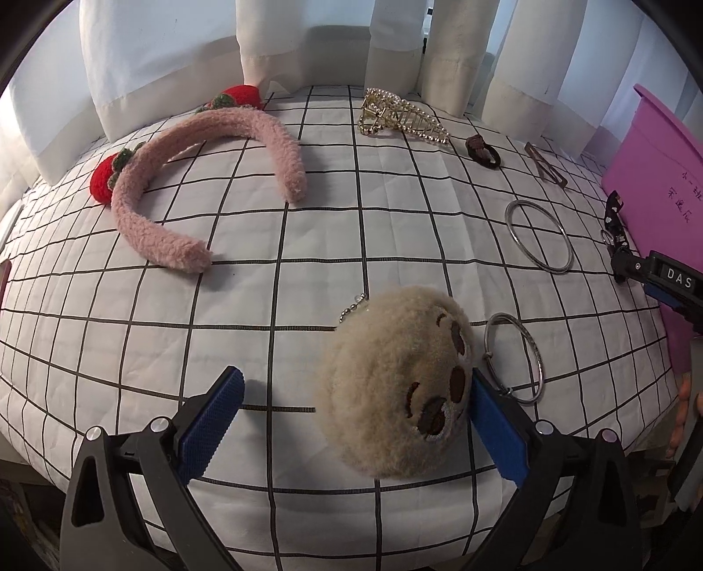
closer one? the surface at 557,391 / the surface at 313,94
surface at 557,391

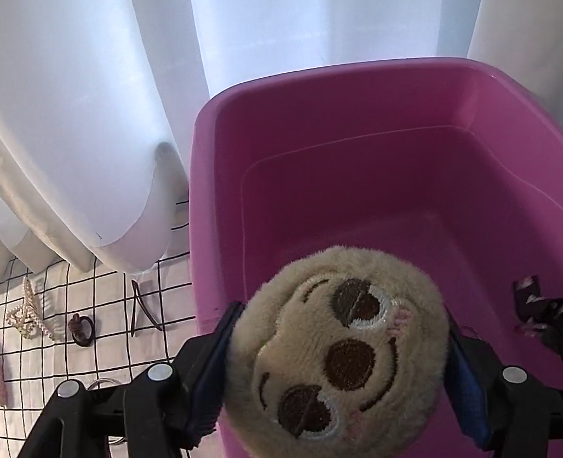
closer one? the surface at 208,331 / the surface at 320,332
surface at 320,332

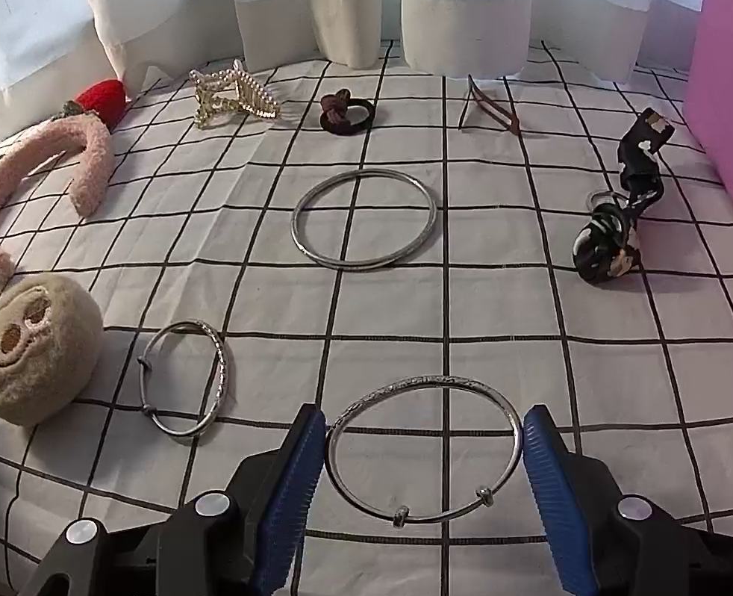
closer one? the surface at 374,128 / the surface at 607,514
surface at 607,514

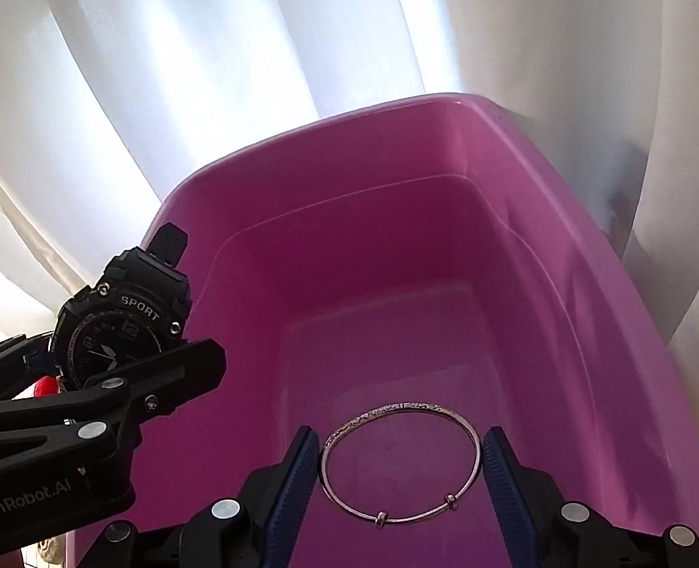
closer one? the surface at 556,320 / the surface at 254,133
surface at 556,320

